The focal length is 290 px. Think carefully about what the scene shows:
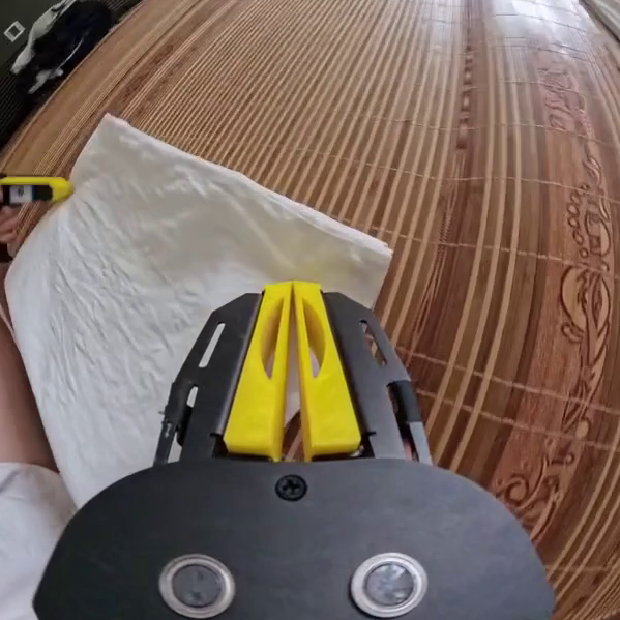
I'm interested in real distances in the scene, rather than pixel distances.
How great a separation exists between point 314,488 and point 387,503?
14mm

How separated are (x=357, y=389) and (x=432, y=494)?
33 millimetres

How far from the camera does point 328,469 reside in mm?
54

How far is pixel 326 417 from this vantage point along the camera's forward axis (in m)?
0.071

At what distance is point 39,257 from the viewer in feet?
0.565

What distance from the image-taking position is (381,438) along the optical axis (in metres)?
0.065

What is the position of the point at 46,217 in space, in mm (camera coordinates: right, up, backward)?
(-227, 68, -179)

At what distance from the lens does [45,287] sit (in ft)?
0.556

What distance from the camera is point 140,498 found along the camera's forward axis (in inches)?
1.76

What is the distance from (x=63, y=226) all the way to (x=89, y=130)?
0.402 ft

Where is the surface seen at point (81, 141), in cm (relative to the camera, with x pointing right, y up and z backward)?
(-22.8, 15.6, -20.0)

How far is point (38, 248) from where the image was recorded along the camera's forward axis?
173 mm

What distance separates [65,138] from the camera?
210 mm

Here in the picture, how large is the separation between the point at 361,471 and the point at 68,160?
0.331 meters

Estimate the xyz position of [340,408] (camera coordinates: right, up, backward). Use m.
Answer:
(0.008, -0.025, -0.073)

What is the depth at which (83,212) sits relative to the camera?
177mm
